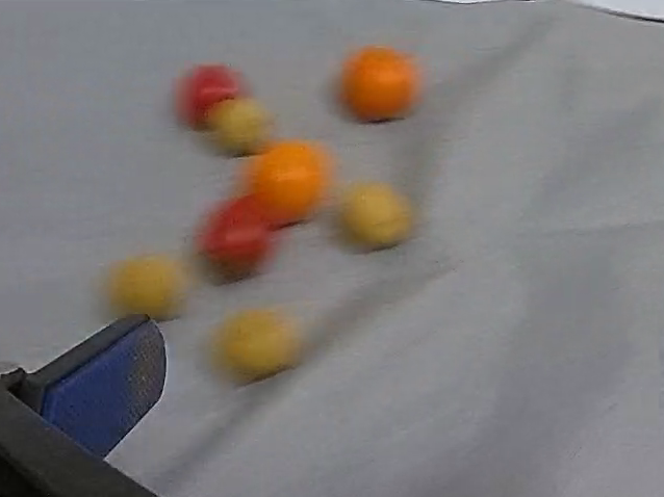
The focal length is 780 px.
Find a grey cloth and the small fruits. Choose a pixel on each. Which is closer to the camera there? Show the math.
Grey cloth: pixel (634, 194), depth: about 36.0 cm
Small fruits: pixel (279, 215), depth: about 32.0 cm
Comparison: 32.0 < 36.0
Closer: small fruits
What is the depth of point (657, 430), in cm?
25.6
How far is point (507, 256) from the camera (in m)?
0.321
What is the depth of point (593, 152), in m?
0.383
